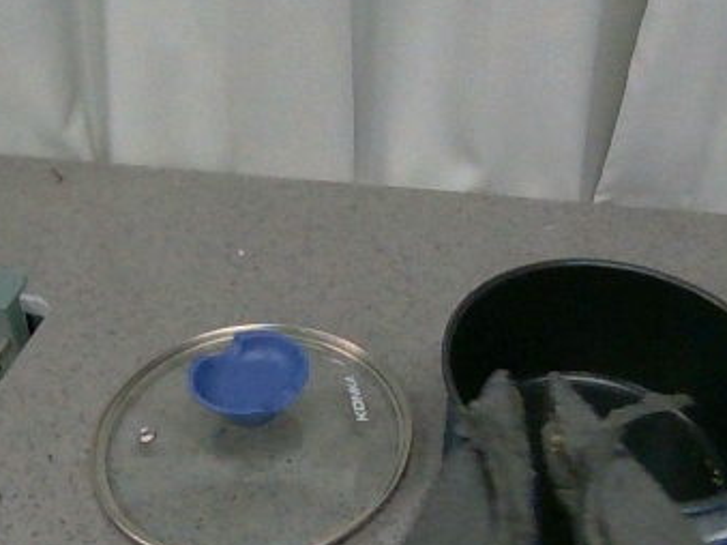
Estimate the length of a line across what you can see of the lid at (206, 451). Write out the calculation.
True size ≈ 17.0 cm
Edges: (92, 464), (409, 429)
Size in the image = √((409 − 92)² + (464 − 429)²) = 319 px
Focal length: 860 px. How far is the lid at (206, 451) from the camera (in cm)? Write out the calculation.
Distance from the camera = focal length × true size ÷ size in the image = 860 × 17.0 ÷ 319 = 45.8 cm
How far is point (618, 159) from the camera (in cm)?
68.9
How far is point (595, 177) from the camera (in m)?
0.710
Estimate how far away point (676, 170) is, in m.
0.699
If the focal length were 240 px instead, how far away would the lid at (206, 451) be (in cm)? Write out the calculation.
Distance from the camera = focal length × true size ÷ size in the image = 240 × 17.0 ÷ 319 = 12.8 cm
